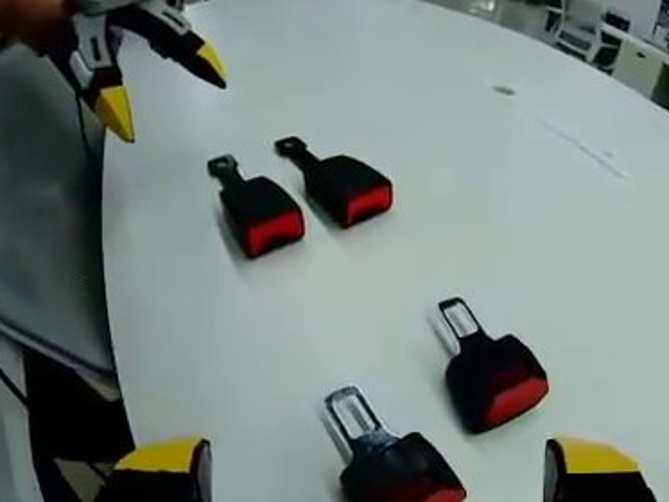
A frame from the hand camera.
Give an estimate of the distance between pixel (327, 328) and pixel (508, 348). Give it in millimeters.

Roughly 114 millimeters

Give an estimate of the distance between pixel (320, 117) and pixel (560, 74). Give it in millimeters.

Roughly 664 millimeters

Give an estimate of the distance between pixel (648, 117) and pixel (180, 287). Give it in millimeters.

Roughly 1083 millimeters

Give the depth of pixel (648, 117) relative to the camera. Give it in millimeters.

Roughly 692 millimeters

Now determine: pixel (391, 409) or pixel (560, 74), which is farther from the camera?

Pixel (560, 74)

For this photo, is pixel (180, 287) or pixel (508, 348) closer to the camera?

Pixel (508, 348)

